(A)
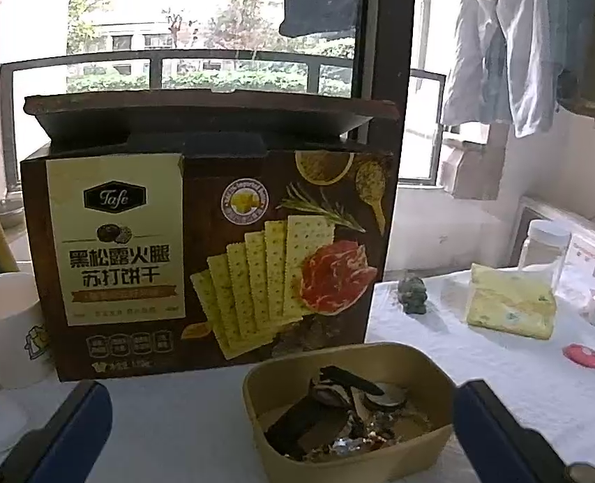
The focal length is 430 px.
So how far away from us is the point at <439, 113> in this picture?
88.7 inches.

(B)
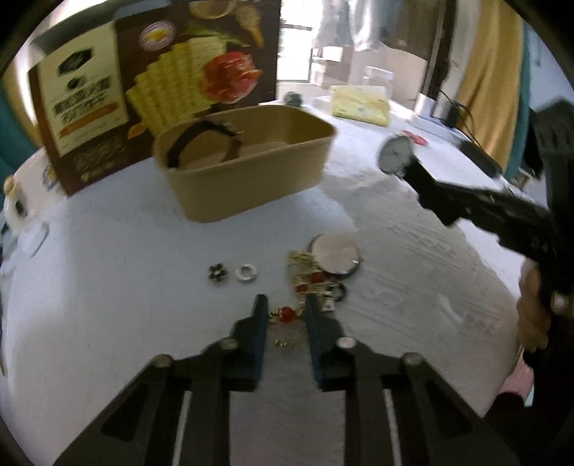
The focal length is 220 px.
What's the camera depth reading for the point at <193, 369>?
2.5 inches.

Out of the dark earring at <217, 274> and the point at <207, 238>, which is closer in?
The dark earring at <217, 274>.

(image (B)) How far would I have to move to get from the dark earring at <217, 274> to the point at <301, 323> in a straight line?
2.5 inches.

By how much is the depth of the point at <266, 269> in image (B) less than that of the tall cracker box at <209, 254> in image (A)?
8.2 inches.

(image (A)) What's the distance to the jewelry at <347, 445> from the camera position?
12.5 inches.

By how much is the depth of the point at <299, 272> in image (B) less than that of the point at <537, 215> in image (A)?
83.5 inches.

